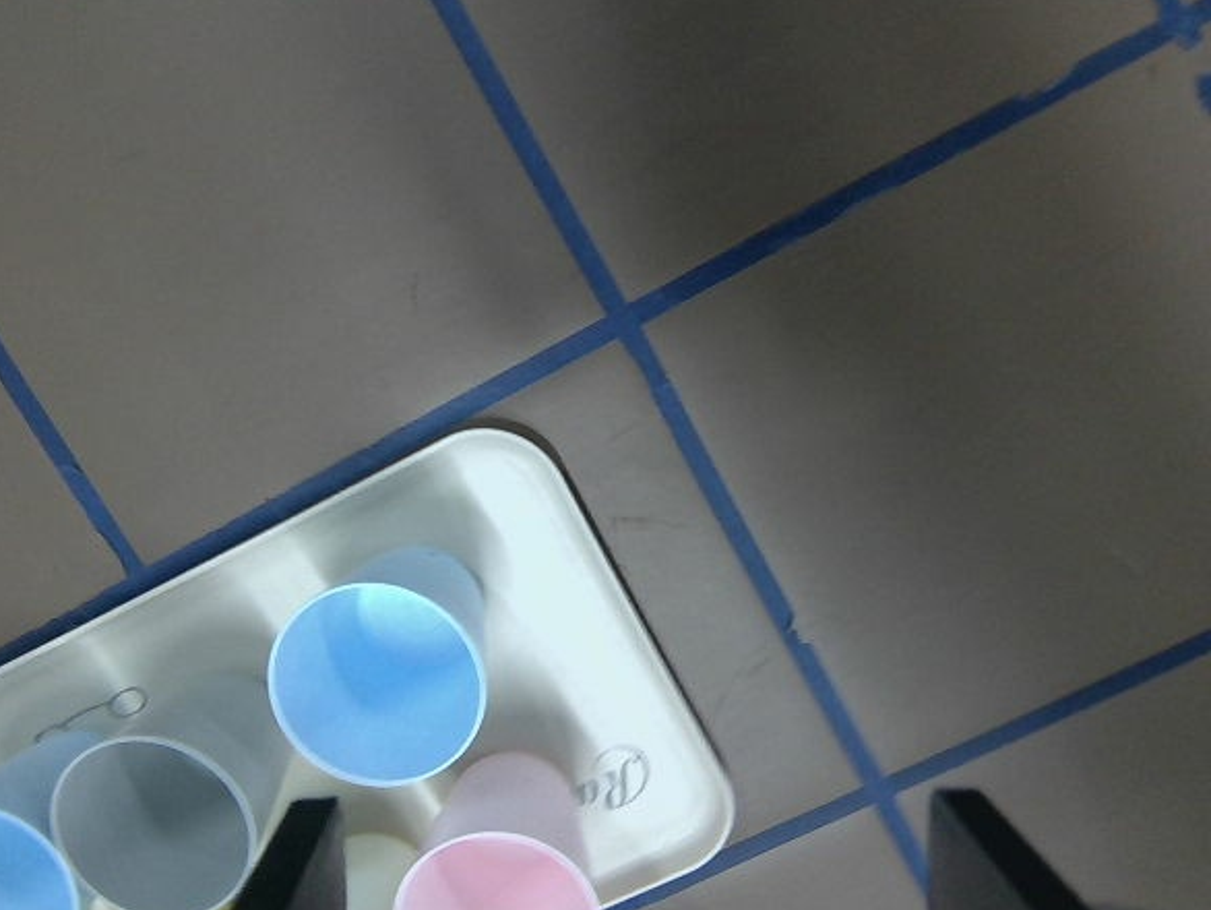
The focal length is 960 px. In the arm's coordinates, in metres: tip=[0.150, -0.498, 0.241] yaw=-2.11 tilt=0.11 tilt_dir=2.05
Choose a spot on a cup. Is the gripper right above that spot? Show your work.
Cup: pixel (377, 673)
Going straight down, the gripper lands at: (619, 492)
Offset right in the picture ≈ -0.096 m
Offset up in the picture ≈ -0.066 m
Picture right, in the arm's axes = (cos(yaw), sin(yaw)) = (cos(-2.11), sin(-2.11)) = (-0.513, -0.858)
Picture up, in the arm's axes = (-sin(yaw), cos(yaw)) = (0.858, -0.513)
Move = offset right · picture right + offset up · picture up = -0.096 · (-0.513, -0.858) + (-0.066) · (0.858, -0.513) = (-0.007, 0.116) m
New position = tip + move = (0.150, -0.498) + (-0.007, 0.116) = (0.143, -0.382) m
Distance to move = √((-0.007)² + 0.116²) = 0.116 m
Lined up (within 0.02 m)? 0.116 ≥ 0.02, so no
